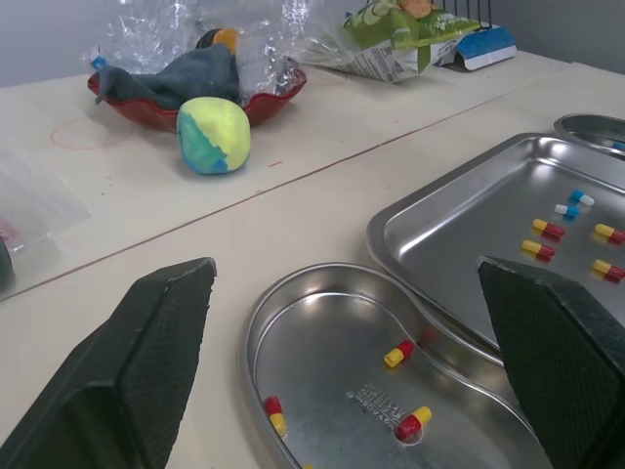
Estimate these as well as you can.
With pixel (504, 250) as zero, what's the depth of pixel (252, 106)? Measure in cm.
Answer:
10.3
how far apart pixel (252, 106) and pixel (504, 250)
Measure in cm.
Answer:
27.6
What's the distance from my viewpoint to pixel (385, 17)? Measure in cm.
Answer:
49.1
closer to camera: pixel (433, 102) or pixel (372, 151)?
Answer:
pixel (372, 151)
